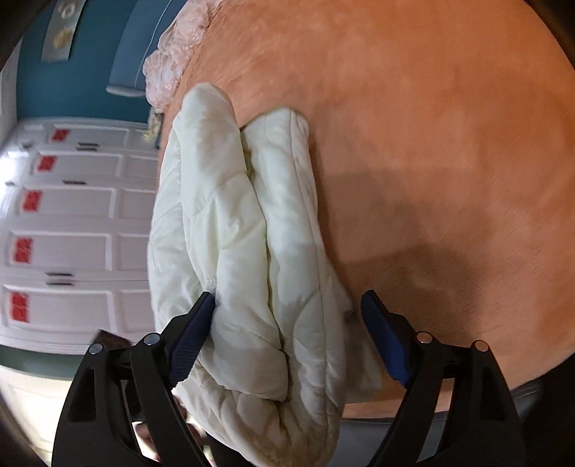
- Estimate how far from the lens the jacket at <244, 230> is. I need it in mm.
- Roughly 120 millimetres
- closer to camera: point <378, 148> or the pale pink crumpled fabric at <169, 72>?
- Point <378, 148>
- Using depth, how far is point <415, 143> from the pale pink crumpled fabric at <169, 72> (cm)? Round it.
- Roughly 146 centimetres
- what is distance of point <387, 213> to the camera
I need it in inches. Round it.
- Roughly 4 inches
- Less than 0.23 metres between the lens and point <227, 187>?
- Yes
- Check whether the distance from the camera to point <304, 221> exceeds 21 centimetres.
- No
